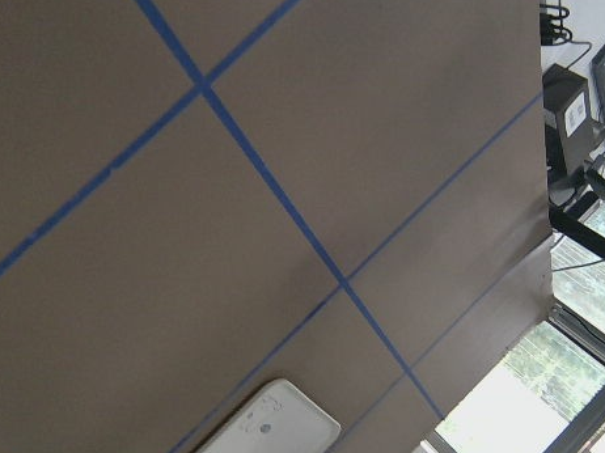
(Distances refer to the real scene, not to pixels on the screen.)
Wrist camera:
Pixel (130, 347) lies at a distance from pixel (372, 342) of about 45.6cm.
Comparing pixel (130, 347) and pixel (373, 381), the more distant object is pixel (373, 381).
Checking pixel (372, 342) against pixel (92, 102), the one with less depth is pixel (92, 102).
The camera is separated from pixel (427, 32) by 65.6cm.
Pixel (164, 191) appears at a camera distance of 56.4cm.
